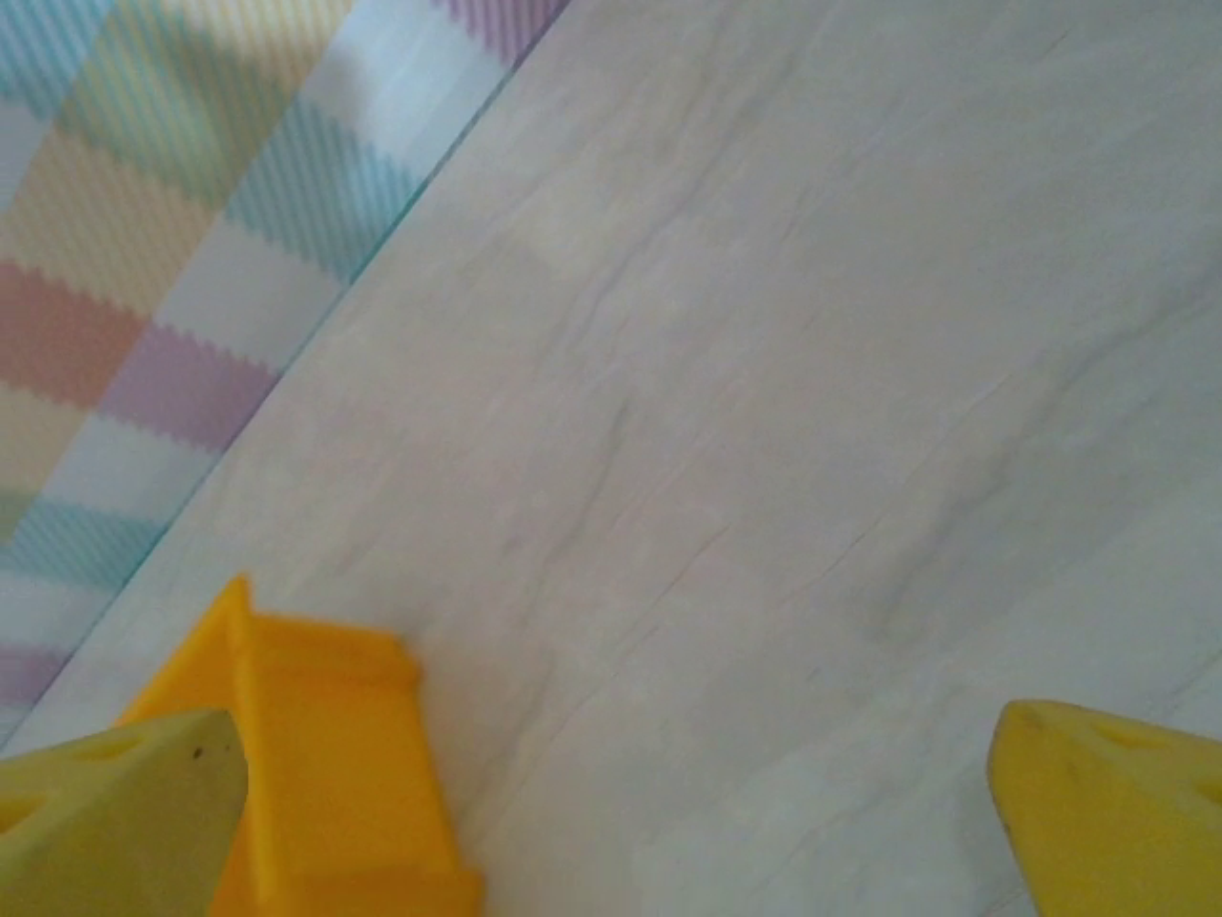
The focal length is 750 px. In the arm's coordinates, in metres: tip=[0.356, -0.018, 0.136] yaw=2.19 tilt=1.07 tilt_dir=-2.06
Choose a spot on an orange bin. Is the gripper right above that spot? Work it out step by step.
Orange bin: at (346, 831)
Going straight down, the gripper lands at: (941, 775)
Offset right in the image ≈ -0.173 m
Offset up in the image ≈ -0.012 m
Image right, in the arm's axes = (cos(yaw), sin(yaw)) = (cos(2.19), sin(2.19)) = (-0.580, 0.814)
Image up, in the arm's axes = (-sin(yaw), cos(yaw)) = (-0.814, -0.580)
Move = offset right × image right + offset up × image up = -0.173 × (-0.580, 0.814) + (-0.012) × (-0.814, -0.580) = (0.110, -0.134) m
Goal = tip + move = (0.356, -0.018) + (0.110, -0.134) = (0.466, -0.152) m
Distance to move = √(0.110² + (-0.134)²) = 0.173 m
Lined up (within 0.02 m)? 0.173 ≥ 0.02, so no
